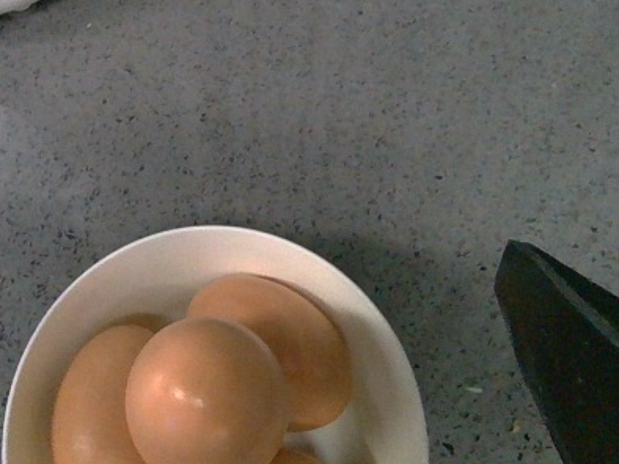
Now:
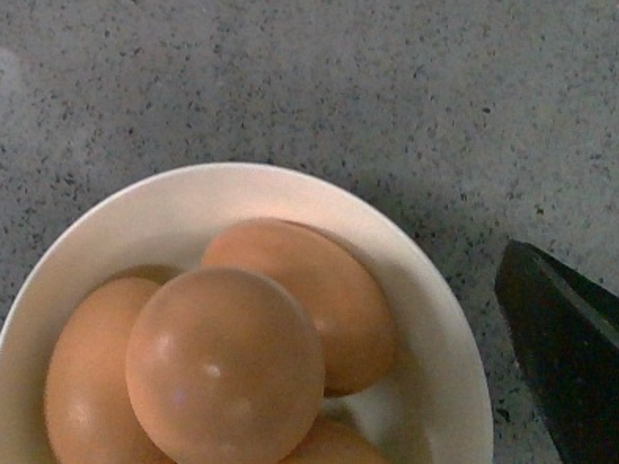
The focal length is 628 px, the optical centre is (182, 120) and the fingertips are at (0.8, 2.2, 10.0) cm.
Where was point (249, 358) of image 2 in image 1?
[227, 393]
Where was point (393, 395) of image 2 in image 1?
[350, 428]
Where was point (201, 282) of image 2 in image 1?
[188, 329]
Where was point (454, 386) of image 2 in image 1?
[399, 420]
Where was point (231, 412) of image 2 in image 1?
[212, 439]
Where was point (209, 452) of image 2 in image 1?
out of view
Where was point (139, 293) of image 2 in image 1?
[134, 338]
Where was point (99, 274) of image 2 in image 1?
[100, 321]
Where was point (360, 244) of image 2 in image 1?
[323, 297]
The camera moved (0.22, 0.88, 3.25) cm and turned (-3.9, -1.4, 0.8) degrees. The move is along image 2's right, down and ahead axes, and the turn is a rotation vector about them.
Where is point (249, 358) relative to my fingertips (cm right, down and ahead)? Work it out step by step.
In image 1: (227, 393)
Lens distortion: small, but the shift is too small to rely on once the turn is undone
Depth ≈ 11.7 cm
Right of the camera = (x - centre x) * depth / focal length = (249 - 182) * 11.7 / 628 = 1.2 cm
Down from the camera = (y - centre y) * depth / focal length = (358 - 120) * 11.7 / 628 = 4.4 cm
Offset = (right, down, depth) - fingertips = (1.2, 4.4, 11.7) - (0.8, 2.2, 10.0) = (0.4, 2.2, 1.7) cm
Between the fingers? no
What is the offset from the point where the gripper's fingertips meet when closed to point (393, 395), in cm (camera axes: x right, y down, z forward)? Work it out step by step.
In image 1: (350, 428)
Lens distortion: small
With the camera's turn undone = (350, 428) rotated by (3.9, 1.4, -0.8) degrees = (365, 376)
Disparity in x = 365 - 393 = -28 px
Pixels from centre = 365 - 182 = 183 px
Depth = (focal length * move right - pixels from centre * move ahead) / disparity = (628 * 0.22 - 183 * 3.25) / (-28) = (138.16 - 594.75) / (-28) = -456.59 / (-28) = 16.3 cm
Right of the camera = (x - centre x) * depth / focal length = (393 - 182) * 16.3 / 628 = 5.5 cm
Down from the camera = (y - centre y) * depth / focal length = (395 - 120) * 16.3 / 628 = 7.1 cm
Offset = (right, down, depth) - fingertips = (5.5, 7.1, 16.3) - (0.8, 2.2, 10.0) = (4.7, 4.9, 6.3) cm
Between the fingers? no
